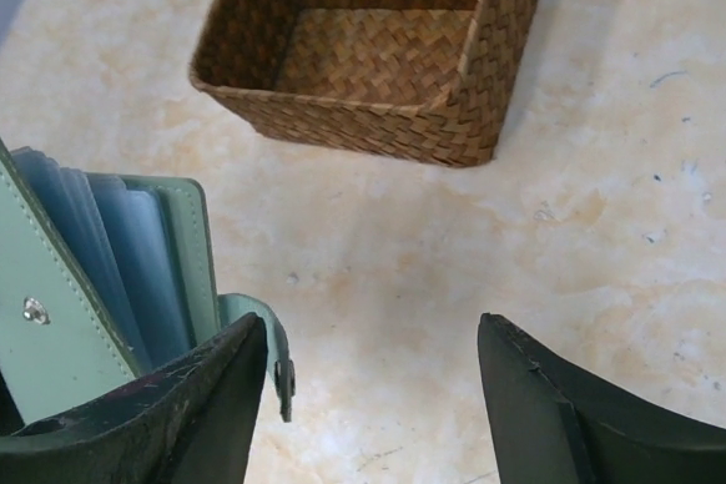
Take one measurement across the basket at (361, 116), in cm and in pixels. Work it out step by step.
Physical span ≈ 20.4 cm
Opposite edges: (210, 11), (521, 60)
Span in the image = sqrt((521 - 210)^2 + (60 - 11)^2) = 315 px
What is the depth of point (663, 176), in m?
0.287
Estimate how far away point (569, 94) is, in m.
0.318
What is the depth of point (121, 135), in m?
0.484
